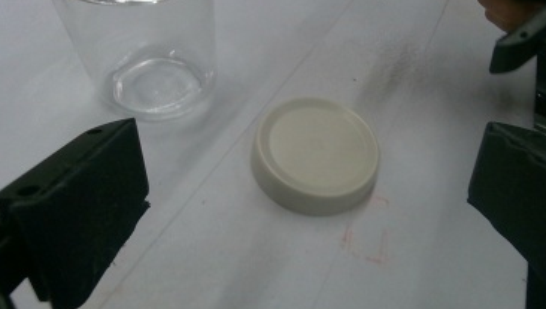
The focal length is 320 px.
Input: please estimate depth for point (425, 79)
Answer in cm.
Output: about 28.8 cm
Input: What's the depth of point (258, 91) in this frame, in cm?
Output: about 25.6 cm
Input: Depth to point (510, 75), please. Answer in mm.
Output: about 308 mm
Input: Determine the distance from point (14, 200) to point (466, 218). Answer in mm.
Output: about 232 mm
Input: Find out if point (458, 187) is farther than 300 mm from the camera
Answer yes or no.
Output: no
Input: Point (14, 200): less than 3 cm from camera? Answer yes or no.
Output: no
